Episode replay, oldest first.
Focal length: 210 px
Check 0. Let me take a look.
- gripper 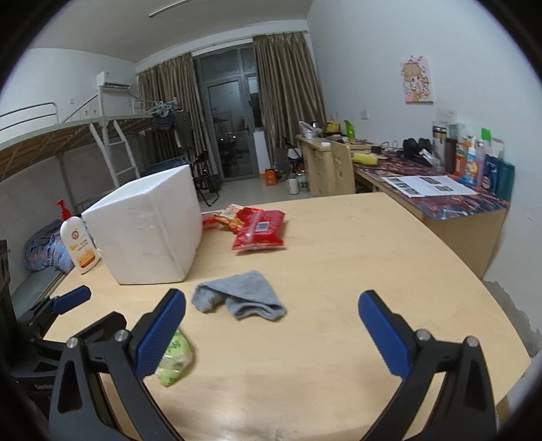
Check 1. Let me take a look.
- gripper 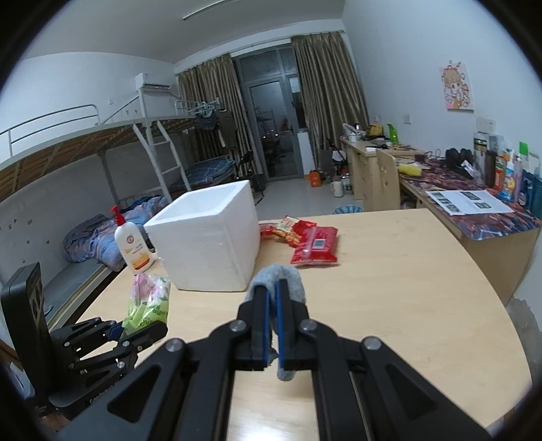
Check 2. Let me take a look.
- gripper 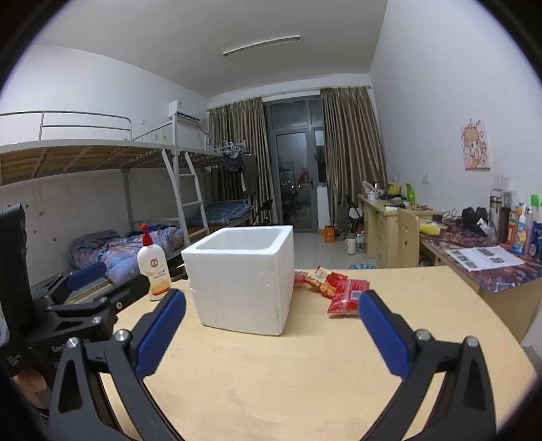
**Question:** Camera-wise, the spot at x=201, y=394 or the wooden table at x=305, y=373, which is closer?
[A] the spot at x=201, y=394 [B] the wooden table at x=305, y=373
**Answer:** A

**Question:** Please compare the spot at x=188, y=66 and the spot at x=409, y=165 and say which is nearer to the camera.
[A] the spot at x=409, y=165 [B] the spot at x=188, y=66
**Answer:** A

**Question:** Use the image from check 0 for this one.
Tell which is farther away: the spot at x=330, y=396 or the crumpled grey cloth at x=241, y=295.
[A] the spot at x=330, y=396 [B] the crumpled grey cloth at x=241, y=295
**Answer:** B

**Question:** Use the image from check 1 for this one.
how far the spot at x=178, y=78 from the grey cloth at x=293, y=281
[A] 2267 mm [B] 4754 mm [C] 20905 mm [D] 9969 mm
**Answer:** B

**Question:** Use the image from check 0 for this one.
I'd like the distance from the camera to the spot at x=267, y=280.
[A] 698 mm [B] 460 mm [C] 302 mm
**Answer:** C

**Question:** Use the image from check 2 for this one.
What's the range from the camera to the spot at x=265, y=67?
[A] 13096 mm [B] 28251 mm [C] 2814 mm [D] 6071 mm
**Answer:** C

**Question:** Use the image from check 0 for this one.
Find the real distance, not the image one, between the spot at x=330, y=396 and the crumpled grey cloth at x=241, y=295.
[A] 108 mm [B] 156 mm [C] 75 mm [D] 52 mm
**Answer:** B

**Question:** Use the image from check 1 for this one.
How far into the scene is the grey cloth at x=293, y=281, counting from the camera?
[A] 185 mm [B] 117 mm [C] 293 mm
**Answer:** B

